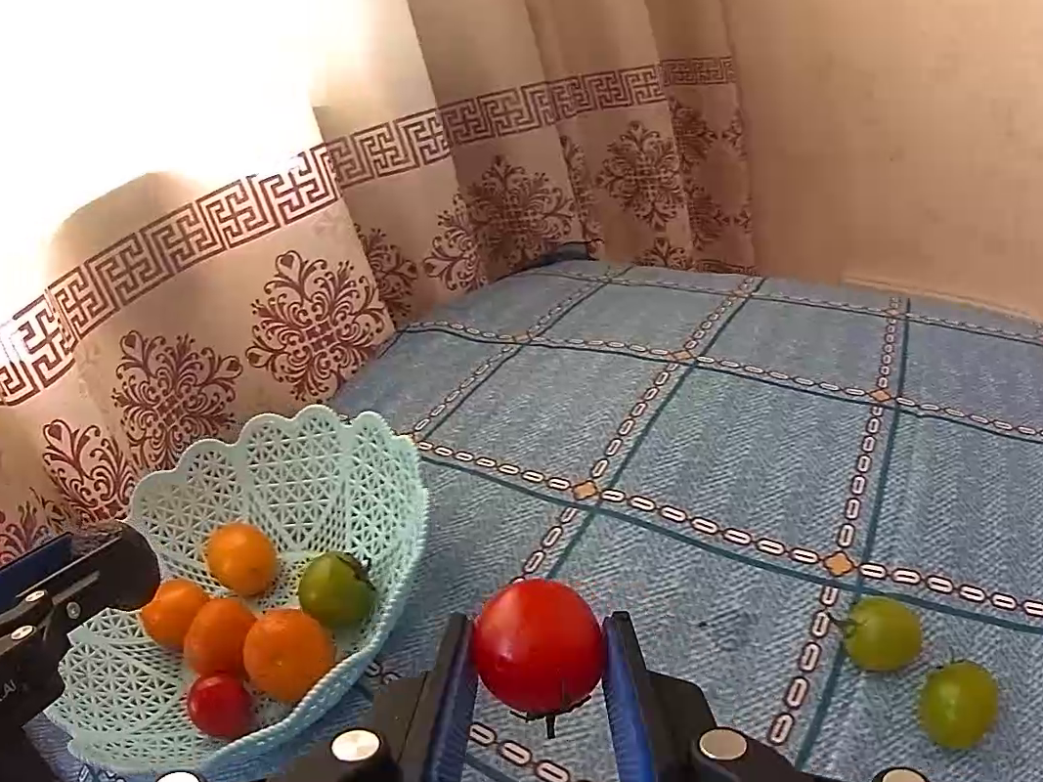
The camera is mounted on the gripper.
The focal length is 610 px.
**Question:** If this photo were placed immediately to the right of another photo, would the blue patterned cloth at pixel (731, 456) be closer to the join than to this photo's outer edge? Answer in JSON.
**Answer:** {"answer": "no"}

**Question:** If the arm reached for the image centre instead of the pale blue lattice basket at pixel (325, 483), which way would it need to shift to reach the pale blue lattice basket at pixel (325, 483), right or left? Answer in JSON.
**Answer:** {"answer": "left"}

